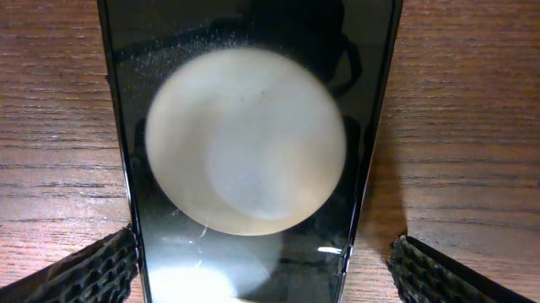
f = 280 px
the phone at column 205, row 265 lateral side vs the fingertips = left
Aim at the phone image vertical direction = down
